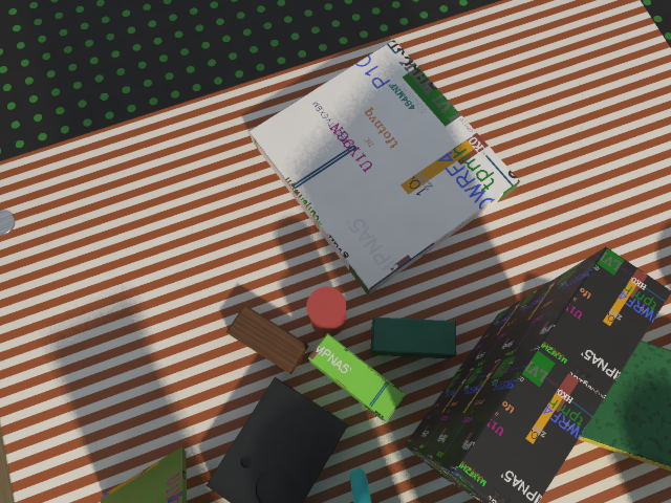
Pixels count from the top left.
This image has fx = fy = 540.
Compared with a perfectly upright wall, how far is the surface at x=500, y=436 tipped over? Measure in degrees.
90°
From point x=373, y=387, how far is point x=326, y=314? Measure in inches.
2.2 inches
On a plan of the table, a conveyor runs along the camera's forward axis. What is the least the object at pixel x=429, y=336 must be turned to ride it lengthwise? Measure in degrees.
85°
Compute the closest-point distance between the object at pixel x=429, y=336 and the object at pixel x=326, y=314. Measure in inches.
0.8 inches
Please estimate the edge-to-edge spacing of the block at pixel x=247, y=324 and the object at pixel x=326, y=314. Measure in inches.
0.5 inches
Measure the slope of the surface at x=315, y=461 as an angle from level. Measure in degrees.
0°
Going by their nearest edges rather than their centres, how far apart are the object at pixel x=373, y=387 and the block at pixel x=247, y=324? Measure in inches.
0.4 inches
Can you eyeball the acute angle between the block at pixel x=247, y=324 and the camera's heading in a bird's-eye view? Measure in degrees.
56°
